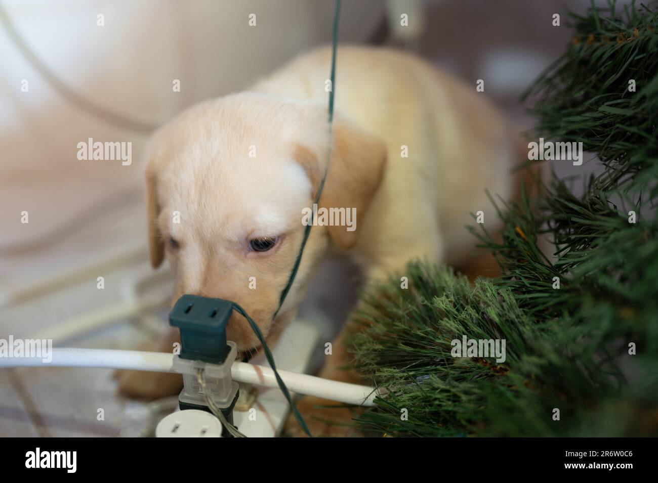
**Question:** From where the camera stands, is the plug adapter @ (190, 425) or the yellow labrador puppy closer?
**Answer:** The plug adapter

